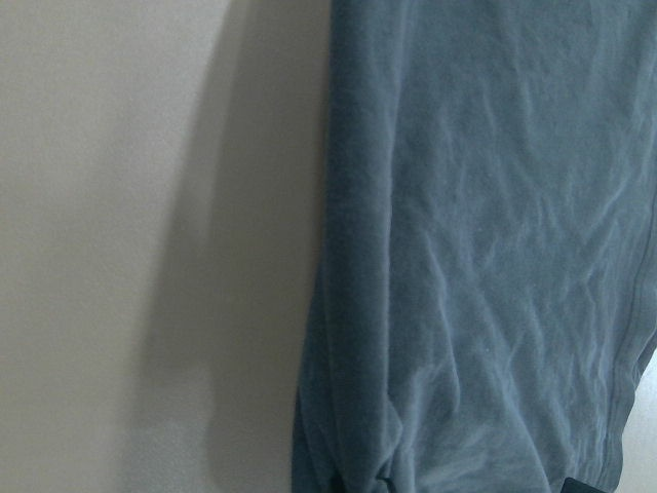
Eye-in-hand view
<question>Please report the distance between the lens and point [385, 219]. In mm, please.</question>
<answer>~183 millimetres</answer>
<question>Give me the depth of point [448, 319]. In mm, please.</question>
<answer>~224 millimetres</answer>
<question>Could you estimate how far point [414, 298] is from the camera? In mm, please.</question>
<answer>~210 millimetres</answer>
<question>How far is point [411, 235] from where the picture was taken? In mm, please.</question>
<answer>~208 millimetres</answer>
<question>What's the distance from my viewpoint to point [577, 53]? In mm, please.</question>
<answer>~273 millimetres</answer>
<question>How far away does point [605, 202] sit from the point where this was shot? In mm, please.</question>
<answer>~301 millimetres</answer>
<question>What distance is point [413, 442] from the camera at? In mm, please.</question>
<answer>~211 millimetres</answer>
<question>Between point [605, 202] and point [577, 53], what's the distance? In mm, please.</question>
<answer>~93 millimetres</answer>
